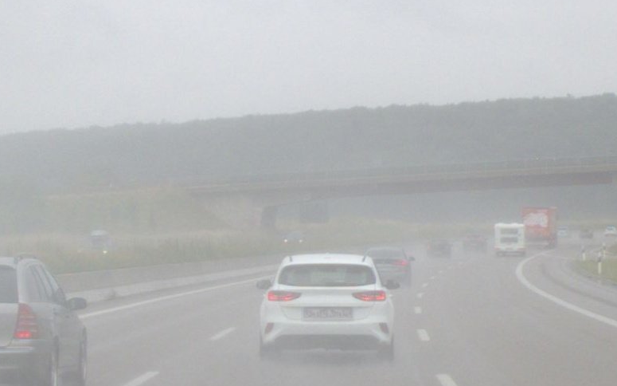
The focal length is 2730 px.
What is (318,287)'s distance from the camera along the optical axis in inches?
1347

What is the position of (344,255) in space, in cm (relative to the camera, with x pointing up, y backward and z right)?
(-79, -3487, 46)

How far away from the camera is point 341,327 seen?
34.1 meters

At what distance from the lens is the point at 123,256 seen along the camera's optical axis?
24070mm

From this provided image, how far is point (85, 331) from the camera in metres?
24.1

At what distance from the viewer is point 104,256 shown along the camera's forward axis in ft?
79.4

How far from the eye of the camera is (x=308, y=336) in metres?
34.2

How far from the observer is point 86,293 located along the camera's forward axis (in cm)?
2419

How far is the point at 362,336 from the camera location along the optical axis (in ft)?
112

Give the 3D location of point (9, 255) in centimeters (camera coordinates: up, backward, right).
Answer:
(-54, -2399, -262)

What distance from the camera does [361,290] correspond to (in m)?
34.2
